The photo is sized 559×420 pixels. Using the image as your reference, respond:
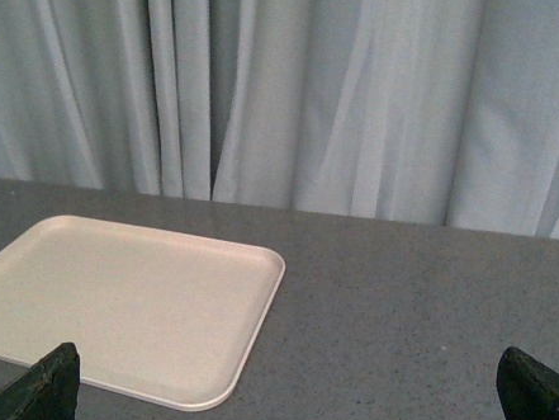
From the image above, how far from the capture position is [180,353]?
0.426 m

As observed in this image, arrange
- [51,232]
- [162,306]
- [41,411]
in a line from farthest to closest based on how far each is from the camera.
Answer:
[51,232] → [162,306] → [41,411]

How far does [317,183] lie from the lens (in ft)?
2.033

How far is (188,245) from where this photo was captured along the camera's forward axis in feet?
1.902

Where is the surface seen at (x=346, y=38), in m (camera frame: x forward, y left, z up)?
(0.520, -0.066, 0.169)

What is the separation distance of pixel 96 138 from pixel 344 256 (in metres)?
0.371

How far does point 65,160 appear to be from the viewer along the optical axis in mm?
705

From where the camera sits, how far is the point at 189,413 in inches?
14.59

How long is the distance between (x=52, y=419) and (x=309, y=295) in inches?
16.94

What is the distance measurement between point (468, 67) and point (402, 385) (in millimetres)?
335

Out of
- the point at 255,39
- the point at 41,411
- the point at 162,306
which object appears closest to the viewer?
the point at 41,411

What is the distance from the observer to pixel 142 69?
1.979 ft

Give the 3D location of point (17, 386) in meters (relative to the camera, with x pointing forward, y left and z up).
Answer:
(0.079, 0.043, -0.029)

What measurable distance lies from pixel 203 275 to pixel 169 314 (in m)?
0.070

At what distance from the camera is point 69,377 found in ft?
0.293

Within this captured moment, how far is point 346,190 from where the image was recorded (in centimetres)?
62.5

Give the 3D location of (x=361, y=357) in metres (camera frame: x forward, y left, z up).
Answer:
(0.429, -0.070, -0.126)

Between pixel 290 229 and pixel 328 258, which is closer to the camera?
pixel 328 258

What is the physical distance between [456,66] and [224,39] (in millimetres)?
249

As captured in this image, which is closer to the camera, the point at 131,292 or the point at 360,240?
the point at 131,292

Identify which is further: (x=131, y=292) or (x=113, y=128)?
(x=113, y=128)

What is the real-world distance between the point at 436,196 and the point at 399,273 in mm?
135

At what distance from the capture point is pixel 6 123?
26.82 inches
